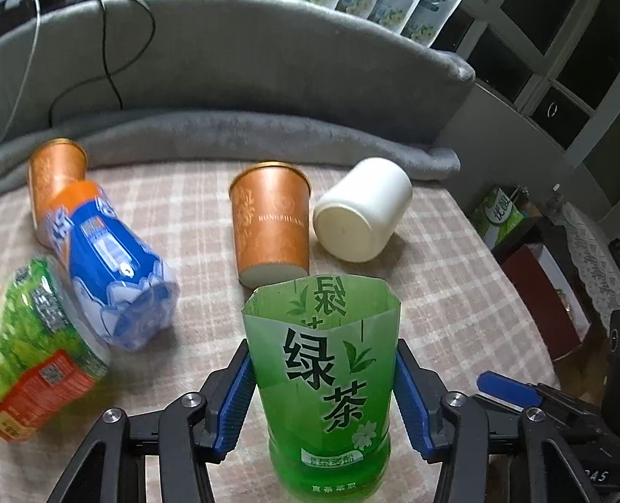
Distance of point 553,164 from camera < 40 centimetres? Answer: No.
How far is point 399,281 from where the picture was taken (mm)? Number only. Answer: 271
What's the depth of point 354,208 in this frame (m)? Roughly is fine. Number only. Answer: 0.22
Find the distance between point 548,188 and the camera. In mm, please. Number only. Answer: 683
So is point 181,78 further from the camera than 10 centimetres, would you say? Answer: Yes.
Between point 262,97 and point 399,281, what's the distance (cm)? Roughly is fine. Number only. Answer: 27
